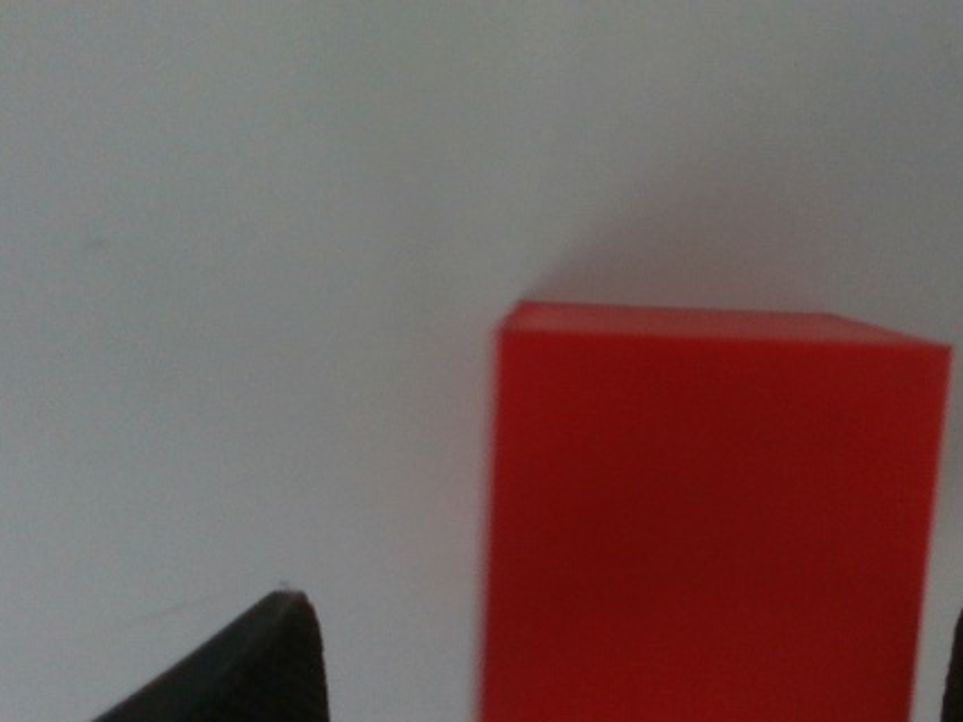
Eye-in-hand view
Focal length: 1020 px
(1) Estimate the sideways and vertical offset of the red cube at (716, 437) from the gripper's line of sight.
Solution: 0.8 cm to the right / 3.0 cm up.
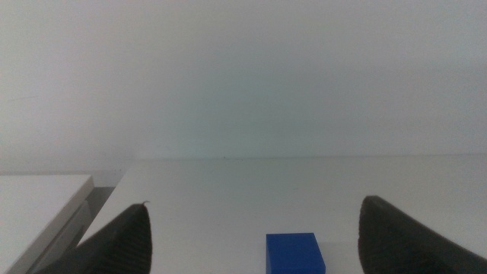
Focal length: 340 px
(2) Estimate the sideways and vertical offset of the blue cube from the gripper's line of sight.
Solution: 4.5 cm to the right / 15.4 cm down.
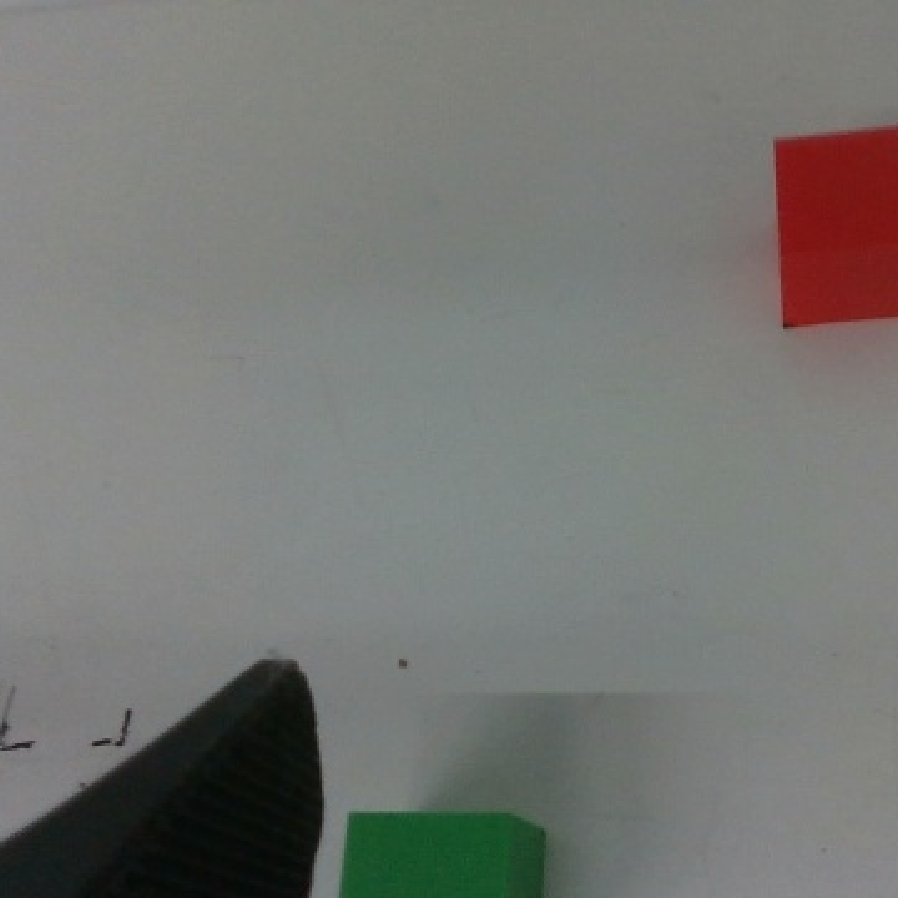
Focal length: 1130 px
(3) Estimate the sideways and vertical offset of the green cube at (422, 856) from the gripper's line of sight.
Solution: 5.8 cm to the left / 15.5 cm down.
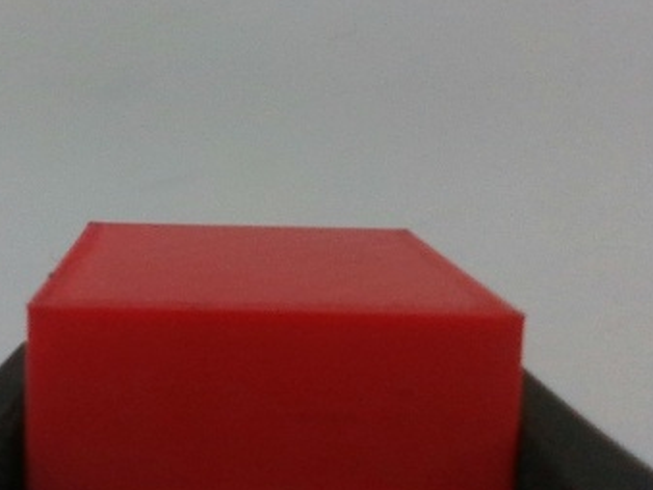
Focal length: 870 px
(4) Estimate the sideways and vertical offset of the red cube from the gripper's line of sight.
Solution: 0.1 cm to the right / 1.9 cm up.
